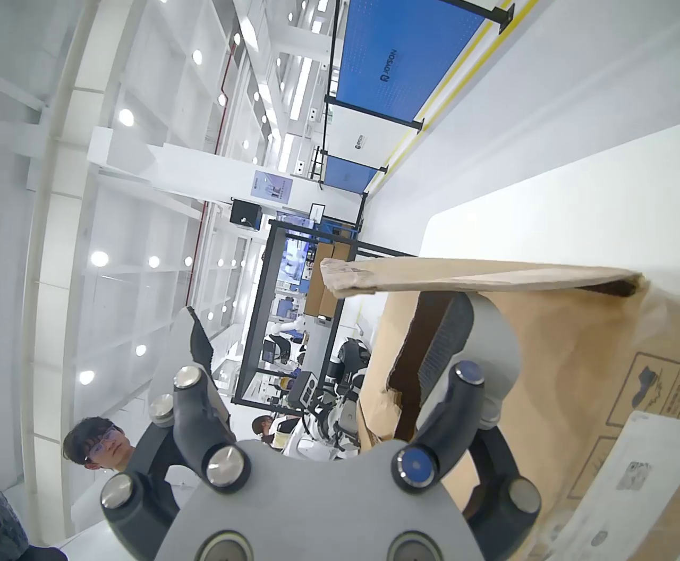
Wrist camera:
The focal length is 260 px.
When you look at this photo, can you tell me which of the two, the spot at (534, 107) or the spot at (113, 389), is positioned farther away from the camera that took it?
I think the spot at (113, 389).

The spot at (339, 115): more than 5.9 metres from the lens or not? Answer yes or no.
No.

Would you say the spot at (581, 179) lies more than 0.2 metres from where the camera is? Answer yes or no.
Yes.

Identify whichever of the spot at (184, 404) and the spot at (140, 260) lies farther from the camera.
That's the spot at (140, 260).

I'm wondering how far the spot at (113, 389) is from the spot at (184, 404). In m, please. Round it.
About 5.5 metres apart.

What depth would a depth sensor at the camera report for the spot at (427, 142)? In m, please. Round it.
It's 2.6 metres away.

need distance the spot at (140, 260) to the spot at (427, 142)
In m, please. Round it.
I'd say 4.6 metres.

